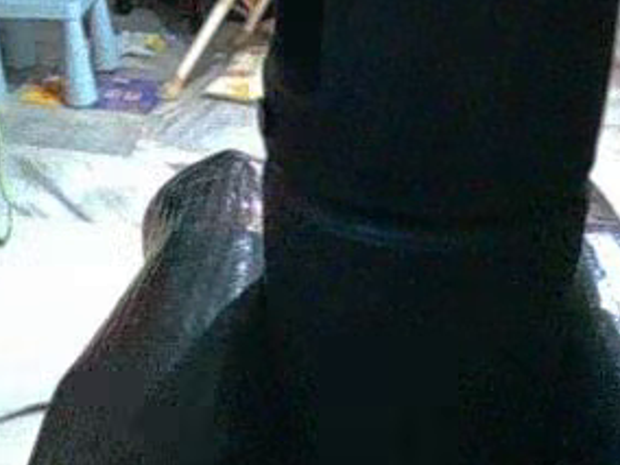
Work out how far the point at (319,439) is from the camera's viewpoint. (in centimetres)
6.7 cm
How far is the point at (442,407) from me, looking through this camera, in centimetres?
6.3 cm
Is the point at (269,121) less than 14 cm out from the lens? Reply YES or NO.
YES
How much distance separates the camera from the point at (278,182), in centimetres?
6.2 cm
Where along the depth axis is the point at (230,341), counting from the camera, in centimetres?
6.4 cm
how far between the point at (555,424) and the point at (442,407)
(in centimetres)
1.0 cm
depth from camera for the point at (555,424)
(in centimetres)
6.7 cm
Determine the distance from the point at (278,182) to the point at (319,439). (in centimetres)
1.9 cm
